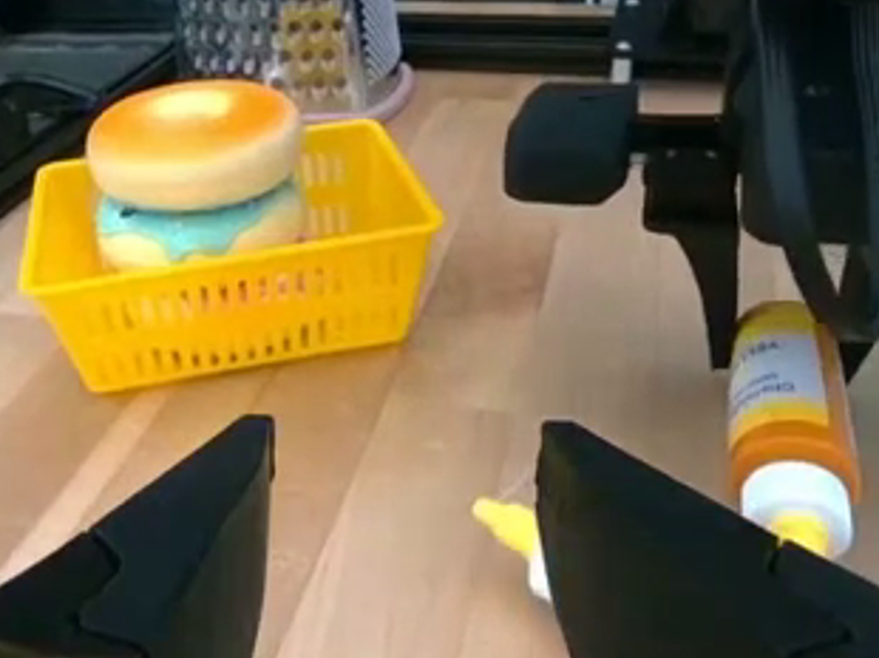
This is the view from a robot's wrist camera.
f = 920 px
If this photo were flipped top to bottom, which half would the donut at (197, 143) appear in, left or right?
[A] left
[B] right
Answer: A
Of the two upright gridlines in a rule-of-thirds overlay, which one, left or right, is closer to the donut?
[A] left
[B] right
Answer: A
